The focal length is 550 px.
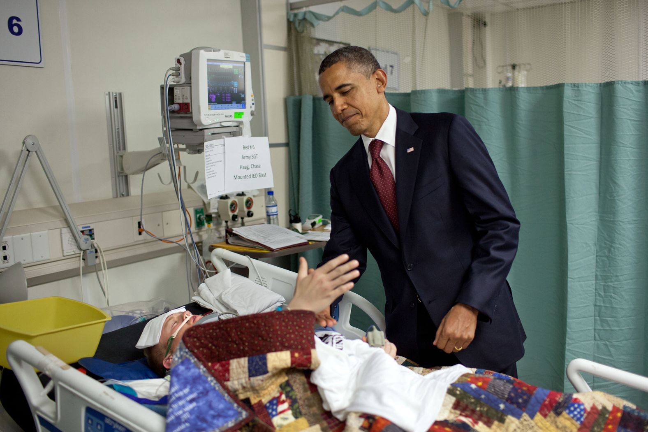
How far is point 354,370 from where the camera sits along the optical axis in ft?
4.62

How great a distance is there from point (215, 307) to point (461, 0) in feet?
5.88

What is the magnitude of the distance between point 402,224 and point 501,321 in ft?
1.47

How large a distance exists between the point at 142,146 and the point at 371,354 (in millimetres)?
2030

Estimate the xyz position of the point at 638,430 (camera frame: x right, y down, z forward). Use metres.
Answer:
(0.69, 0.47, 1.20)

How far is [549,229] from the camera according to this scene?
2.54 m

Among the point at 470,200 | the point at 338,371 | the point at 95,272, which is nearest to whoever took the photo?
the point at 338,371

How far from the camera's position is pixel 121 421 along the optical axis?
4.20 feet

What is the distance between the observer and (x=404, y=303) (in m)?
1.86

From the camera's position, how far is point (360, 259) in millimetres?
2025

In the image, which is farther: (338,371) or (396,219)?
(396,219)

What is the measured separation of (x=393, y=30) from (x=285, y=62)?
32.8 inches

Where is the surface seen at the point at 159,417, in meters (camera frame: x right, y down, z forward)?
(-0.37, 0.46, 1.25)

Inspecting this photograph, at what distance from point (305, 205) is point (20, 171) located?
1.63m

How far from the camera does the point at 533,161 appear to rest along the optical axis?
100 inches

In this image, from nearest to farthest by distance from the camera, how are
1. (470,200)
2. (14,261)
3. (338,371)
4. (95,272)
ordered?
(338,371) → (470,200) → (14,261) → (95,272)

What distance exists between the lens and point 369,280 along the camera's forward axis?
10.6ft

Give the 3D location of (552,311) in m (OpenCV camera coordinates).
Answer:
(1.08, 0.45, 2.60)

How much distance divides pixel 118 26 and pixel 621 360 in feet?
9.51

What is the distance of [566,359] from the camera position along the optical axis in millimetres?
2541

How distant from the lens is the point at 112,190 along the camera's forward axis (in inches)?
113

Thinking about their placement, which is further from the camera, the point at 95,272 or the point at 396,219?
the point at 95,272
